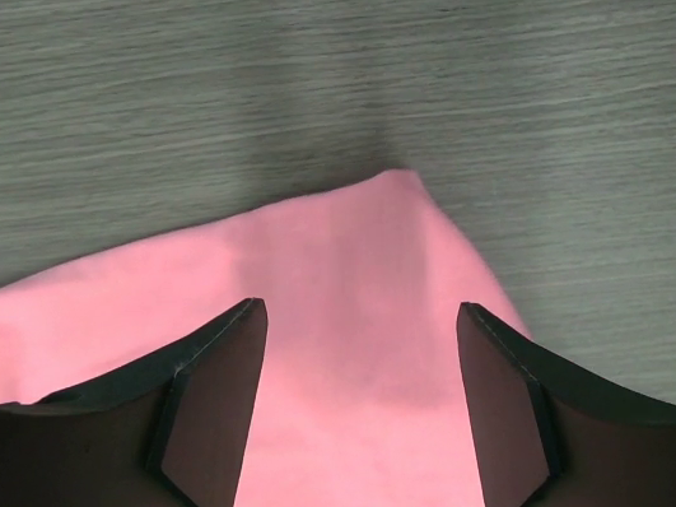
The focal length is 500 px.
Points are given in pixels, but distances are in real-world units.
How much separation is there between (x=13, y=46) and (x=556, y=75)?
0.212 metres

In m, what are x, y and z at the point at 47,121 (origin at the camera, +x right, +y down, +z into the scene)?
(-0.117, -0.053, 0.207)

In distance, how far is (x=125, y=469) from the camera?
67mm

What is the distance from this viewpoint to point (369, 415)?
22.1cm

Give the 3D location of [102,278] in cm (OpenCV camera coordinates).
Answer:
(-10.1, 1.1, 21.9)

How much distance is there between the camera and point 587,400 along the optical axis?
7.4 centimetres

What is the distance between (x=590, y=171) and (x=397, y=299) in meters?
0.092

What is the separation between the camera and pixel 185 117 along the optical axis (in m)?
0.201

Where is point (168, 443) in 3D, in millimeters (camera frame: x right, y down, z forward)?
(-27, 30, 80)

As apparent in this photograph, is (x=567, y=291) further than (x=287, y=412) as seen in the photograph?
No

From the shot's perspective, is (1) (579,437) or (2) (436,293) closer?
(1) (579,437)

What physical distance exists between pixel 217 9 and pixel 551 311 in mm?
179

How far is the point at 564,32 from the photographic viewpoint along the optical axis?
0.181 metres

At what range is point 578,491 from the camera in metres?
0.063

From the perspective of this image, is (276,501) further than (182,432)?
Yes

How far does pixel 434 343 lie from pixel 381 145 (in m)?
0.086

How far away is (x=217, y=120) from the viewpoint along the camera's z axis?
7.89 inches

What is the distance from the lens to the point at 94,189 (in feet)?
0.693

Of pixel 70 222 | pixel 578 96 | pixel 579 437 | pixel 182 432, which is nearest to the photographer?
pixel 579 437

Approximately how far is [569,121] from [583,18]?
0.037m

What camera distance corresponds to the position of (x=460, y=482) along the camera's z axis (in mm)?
223

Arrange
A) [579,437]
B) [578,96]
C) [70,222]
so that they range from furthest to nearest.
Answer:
[70,222], [578,96], [579,437]

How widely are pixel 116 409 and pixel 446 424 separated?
0.179 m
